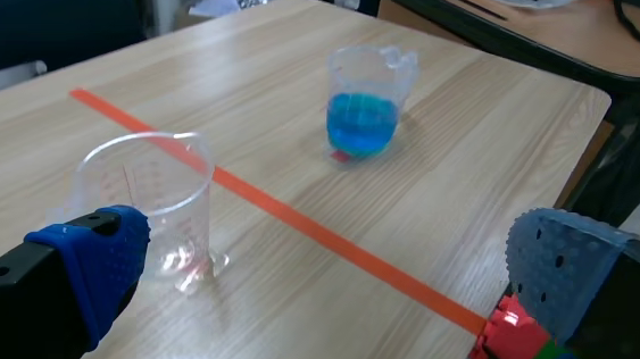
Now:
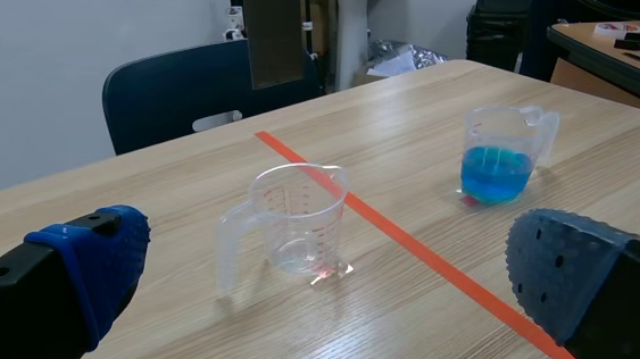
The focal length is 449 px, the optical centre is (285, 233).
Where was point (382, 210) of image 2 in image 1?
[249, 179]
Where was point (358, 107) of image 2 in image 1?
[195, 52]
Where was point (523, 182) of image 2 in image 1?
[391, 130]
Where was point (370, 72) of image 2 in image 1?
[191, 11]
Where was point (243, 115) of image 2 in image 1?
[49, 67]
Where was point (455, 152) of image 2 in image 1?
[312, 102]
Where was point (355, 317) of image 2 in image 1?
[246, 324]
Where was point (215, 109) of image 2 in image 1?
[9, 60]
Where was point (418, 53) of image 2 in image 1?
out of view
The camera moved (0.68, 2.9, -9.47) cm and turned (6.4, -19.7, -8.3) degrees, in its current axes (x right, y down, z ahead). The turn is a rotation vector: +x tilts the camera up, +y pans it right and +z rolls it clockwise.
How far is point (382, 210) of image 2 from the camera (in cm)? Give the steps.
Match in image 1: (249, 179)
Lens distortion: small
Corrected for the turn = (249, 179) rotated by (-6.4, 19.7, 8.3) degrees = (410, 235)
Parallax in x = 410 − 382 = 28 px
Pixels from centre = 410 − 285 = 125 px
Depth = (focal length × move right − pixels from centre × move ahead) / parallax = (449 × 0.68 − 125 × (-9.47)) / 28 = (305.32 − (-1183.75)) / 28 = 1489.07 / 28 = 53.2 cm
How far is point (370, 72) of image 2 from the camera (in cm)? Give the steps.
Match in image 1: (191, 11)
Lens distortion: small
Corrected for the turn = (191, 11) rotated by (-6.4, 19.7, 8.3) degrees = (376, 71)
Parallax in x = 376 − 370 = 6 px, too small to triangulate
Estimated depth ≈ 240.5 cm
